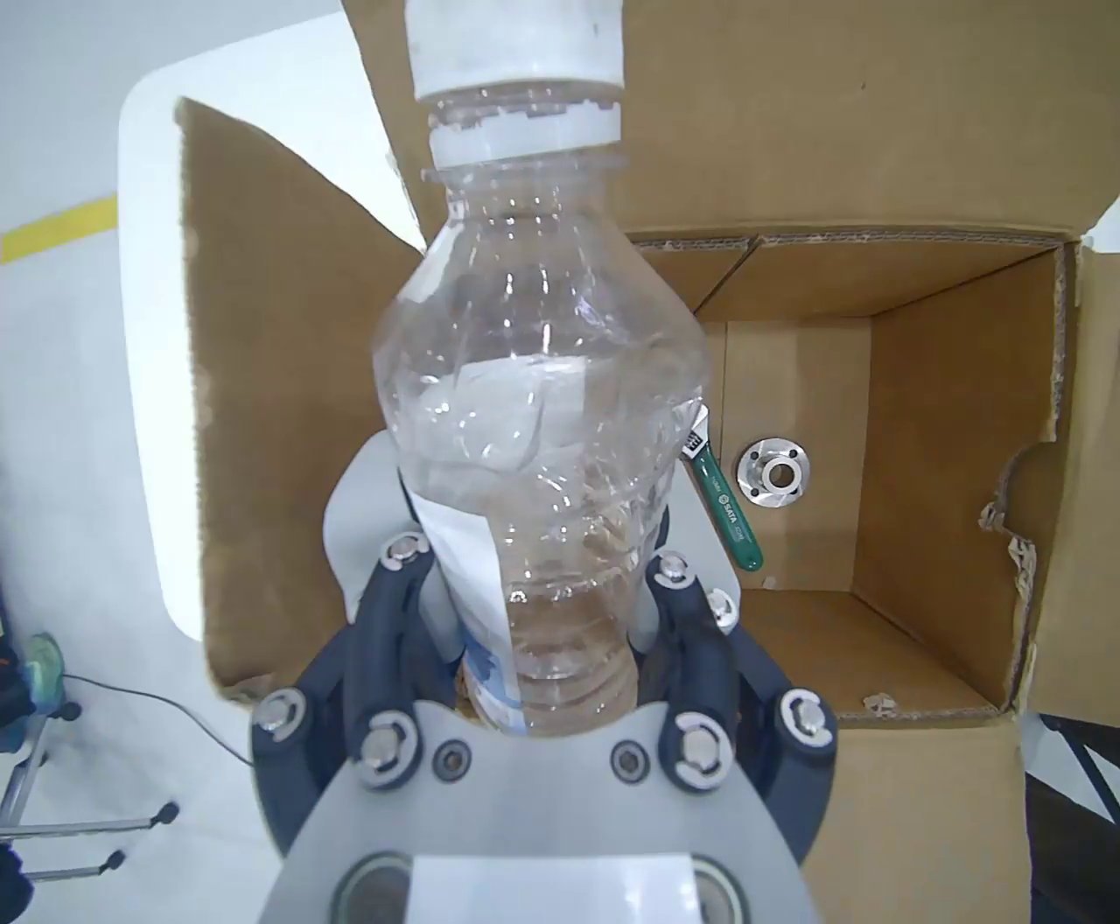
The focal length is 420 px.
Measure the width of the round metal flange near column 772, row 472 from the image. I need it in cm.
Answer:
The round metal flange near column 772, row 472 has a width of 5.4 cm.
Range to the round metal flange near column 772, row 472, in cm?
Answer:
From the lens, the round metal flange near column 772, row 472 is about 31.0 cm away.
